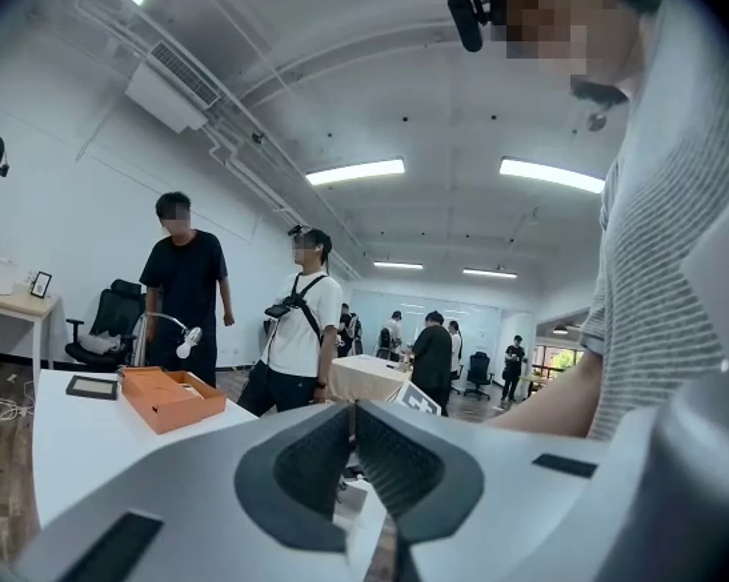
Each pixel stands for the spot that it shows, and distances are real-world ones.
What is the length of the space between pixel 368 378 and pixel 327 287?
1.096 m

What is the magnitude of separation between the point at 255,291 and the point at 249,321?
0.548 metres

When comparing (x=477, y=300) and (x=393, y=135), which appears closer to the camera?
(x=393, y=135)

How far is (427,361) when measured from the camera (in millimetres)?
2195

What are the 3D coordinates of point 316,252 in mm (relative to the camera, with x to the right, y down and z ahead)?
(-269, -221, 1098)

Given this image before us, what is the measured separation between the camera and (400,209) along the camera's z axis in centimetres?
411.9

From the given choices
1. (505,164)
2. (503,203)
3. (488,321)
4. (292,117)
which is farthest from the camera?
(488,321)

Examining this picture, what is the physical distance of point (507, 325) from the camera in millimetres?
4698

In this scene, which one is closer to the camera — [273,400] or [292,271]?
[273,400]

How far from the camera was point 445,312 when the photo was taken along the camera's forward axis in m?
5.225

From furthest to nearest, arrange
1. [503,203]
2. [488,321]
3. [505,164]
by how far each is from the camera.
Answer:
[488,321]
[503,203]
[505,164]

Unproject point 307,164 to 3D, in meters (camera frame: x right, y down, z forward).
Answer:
(-0.971, -2.252, 3.119)

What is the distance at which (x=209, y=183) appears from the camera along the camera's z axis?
215.4 cm

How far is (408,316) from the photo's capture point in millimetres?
5449

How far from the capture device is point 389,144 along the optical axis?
8.318 ft

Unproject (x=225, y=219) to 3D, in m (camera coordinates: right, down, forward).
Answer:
(-2.049, -1.106, 2.506)

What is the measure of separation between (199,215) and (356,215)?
3.317m

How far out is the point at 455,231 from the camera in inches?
176.85

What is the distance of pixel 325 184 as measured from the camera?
3.620 metres

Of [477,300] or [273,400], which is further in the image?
[477,300]

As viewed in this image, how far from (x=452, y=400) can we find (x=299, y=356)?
401.9cm

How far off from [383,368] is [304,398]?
1.275 m

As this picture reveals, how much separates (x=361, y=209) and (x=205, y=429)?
458.9cm
